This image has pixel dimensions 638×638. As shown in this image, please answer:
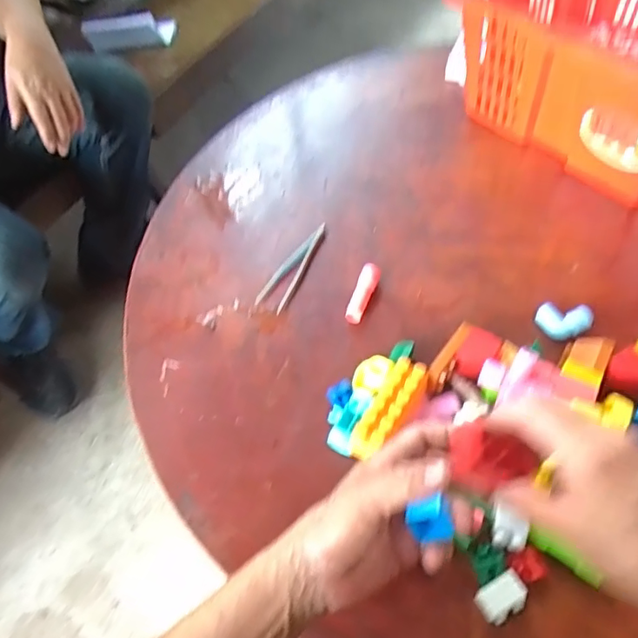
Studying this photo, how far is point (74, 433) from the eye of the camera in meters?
1.106

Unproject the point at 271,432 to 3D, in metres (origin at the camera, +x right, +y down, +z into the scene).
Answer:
(-0.042, 0.101, 0.478)

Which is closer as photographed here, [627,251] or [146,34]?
[627,251]

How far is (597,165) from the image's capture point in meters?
0.604

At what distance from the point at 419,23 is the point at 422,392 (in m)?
1.936

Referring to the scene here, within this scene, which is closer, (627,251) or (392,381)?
(392,381)

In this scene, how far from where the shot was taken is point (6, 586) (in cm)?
96.6

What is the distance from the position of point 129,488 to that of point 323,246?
688mm

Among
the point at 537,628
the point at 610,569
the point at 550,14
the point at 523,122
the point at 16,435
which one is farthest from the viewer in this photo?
the point at 16,435

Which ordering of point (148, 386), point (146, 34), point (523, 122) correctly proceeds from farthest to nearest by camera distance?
point (146, 34) > point (523, 122) > point (148, 386)

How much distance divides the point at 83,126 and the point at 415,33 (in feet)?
4.958

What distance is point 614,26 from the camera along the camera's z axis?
2.619ft

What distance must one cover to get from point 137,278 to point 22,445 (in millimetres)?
741

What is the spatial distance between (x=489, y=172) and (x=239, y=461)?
0.446 m

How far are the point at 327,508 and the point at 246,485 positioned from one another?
6.19 inches

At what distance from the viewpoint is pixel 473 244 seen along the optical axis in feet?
1.911

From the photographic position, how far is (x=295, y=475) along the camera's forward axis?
46.1 cm

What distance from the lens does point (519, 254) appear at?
22.41 inches

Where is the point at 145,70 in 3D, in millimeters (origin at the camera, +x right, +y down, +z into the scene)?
(-456, -652, 1410)

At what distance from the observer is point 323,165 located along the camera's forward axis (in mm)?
677

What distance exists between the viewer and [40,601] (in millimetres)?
965

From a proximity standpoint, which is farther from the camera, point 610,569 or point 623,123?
point 623,123

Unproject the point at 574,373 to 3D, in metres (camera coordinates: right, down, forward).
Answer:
(0.216, 0.046, 0.453)
